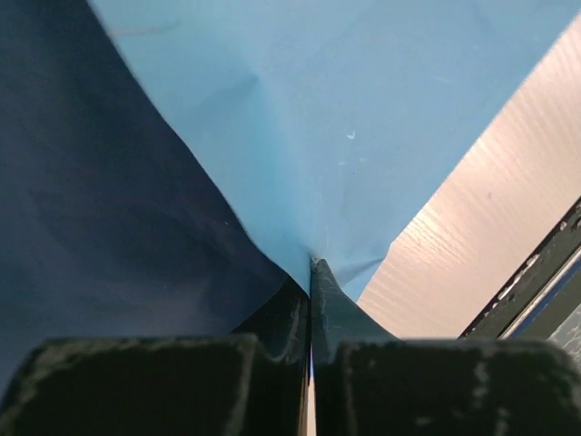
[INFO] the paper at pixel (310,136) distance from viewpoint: 140 millimetres
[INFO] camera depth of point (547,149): 200 millimetres
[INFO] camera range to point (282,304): 97 millimetres
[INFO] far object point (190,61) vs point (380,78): Point (380,78)
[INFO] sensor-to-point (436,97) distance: 152 millimetres
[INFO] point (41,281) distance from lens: 124 millimetres
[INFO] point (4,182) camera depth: 106 millimetres
